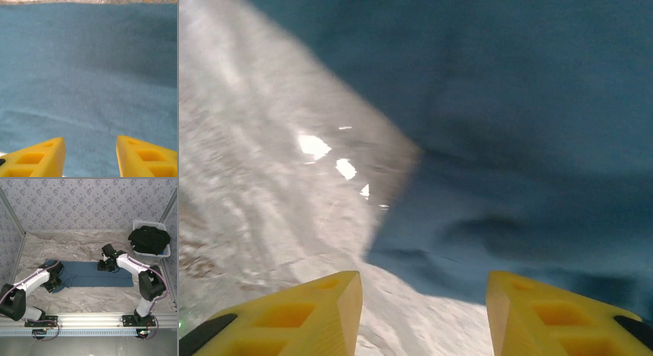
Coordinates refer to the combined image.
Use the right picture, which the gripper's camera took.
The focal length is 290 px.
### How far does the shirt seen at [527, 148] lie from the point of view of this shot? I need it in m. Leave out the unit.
0.113

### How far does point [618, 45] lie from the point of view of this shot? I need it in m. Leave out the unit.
0.098

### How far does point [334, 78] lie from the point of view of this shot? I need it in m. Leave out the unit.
0.110

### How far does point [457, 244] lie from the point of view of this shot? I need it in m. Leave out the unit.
0.130

